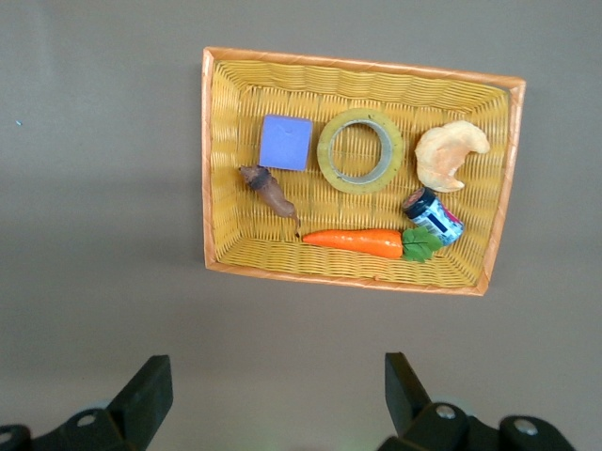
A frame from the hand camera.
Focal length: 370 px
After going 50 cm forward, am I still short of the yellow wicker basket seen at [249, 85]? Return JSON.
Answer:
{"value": false}
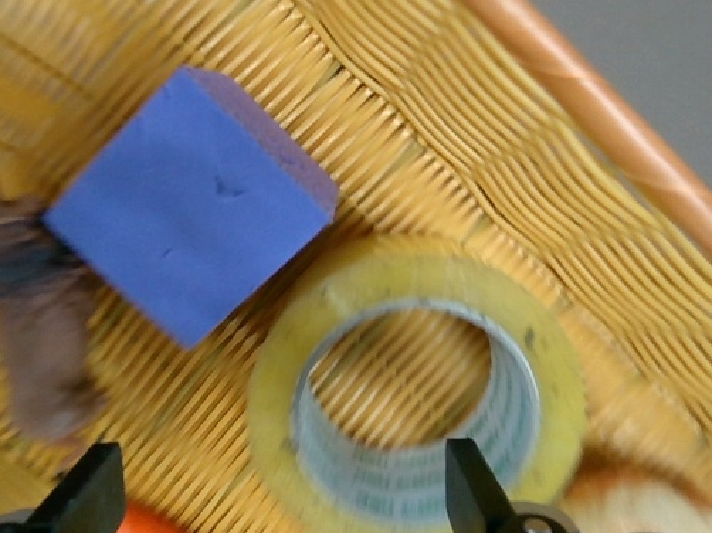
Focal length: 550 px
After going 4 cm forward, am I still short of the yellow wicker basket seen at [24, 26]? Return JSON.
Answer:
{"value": false}
